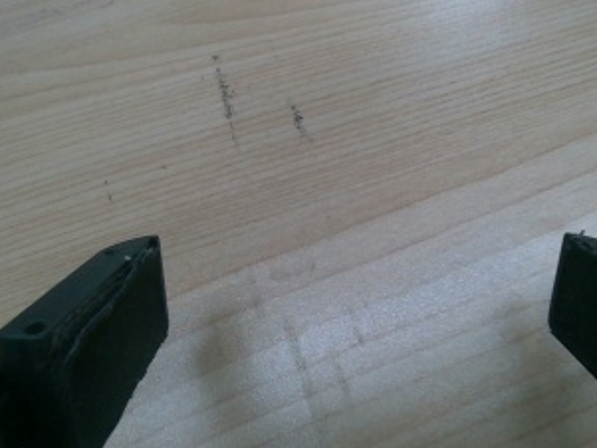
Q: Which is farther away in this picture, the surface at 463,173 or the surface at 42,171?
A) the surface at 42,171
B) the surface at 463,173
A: A
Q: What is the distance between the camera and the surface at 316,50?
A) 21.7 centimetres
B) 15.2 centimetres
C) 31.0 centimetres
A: B
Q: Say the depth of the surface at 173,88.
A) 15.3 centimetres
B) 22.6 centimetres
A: A
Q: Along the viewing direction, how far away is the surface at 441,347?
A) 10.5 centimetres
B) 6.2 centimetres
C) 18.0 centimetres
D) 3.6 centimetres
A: A
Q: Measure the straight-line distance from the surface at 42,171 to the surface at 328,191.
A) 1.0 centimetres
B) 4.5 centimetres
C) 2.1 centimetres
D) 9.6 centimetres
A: D
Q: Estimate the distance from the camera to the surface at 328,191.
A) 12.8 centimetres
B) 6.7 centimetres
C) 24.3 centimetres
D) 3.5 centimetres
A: A
